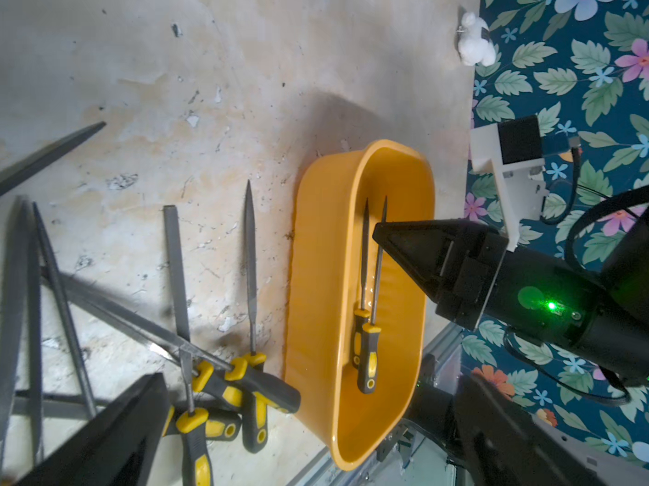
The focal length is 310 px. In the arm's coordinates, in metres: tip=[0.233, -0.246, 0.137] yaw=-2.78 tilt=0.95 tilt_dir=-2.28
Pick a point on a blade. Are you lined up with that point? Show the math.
Blade: pixel (249, 206)
Going straight down, the gripper lands at: (143, 299)
Gap right in the image ≈ 0.072 m
Gap up in the image ≈ 0.047 m
Image right, in the arm's axes = (cos(yaw), sin(yaw)) = (cos(-2.78), sin(-2.78)) = (-0.935, -0.354)
Image up, in the arm's axes = (-sin(yaw), cos(yaw)) = (0.354, -0.935)
Move = gap right × image right + gap up × image up = 0.072 × (-0.935, -0.354) + 0.047 × (0.354, -0.935) = (-0.051, -0.069) m
New position = tip + move = (0.233, -0.246) + (-0.051, -0.069) = (0.182, -0.315) m
Length of the move = √((-0.051)² + (-0.069)²) = 0.086 m
Lined up (within 0.02 m)? 0.086 ≥ 0.02, so no
